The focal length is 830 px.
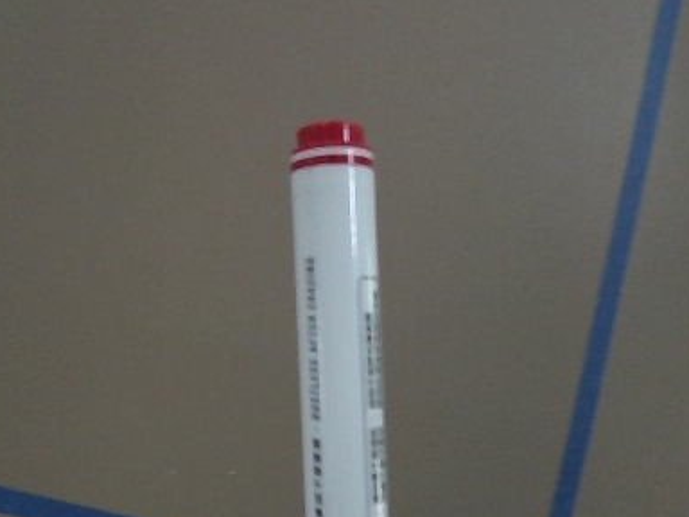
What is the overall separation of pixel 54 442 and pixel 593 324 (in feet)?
0.728

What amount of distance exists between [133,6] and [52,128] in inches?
2.28

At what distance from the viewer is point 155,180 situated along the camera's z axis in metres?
0.322

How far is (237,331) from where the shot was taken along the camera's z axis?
32.3 cm

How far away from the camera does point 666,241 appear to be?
36.6cm

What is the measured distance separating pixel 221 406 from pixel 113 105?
124 millimetres

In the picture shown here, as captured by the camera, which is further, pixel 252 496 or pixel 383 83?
pixel 383 83

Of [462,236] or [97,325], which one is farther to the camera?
[462,236]

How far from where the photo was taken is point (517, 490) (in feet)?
1.110

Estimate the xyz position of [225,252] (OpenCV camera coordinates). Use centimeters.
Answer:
(-4.7, -0.2, 32.5)

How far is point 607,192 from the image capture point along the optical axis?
0.362 metres

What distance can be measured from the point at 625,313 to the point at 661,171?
64 millimetres

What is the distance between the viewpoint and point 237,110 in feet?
1.091

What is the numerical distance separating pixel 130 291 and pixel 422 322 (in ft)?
0.383

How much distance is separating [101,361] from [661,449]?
234 mm

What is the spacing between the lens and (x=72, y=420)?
1.005ft

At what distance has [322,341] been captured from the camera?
0.134m

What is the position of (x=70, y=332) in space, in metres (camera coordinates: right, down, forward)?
(-0.104, 0.028, 0.310)

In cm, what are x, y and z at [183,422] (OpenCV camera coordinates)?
(-6.2, 6.3, 31.5)

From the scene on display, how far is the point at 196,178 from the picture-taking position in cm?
32.6

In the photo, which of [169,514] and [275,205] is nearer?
[169,514]
